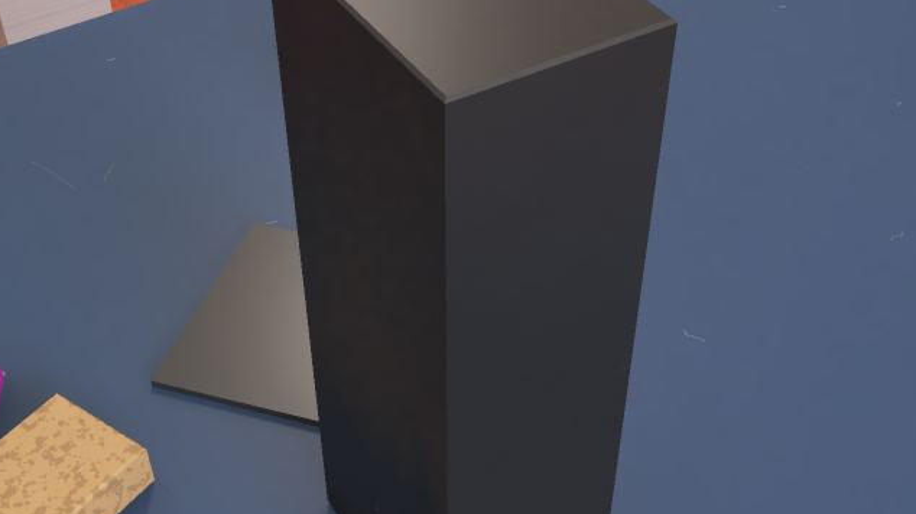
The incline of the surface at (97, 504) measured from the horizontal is 89 degrees.
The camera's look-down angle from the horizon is 42 degrees.
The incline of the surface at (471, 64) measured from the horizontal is 0 degrees.
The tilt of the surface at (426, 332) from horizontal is 90 degrees.
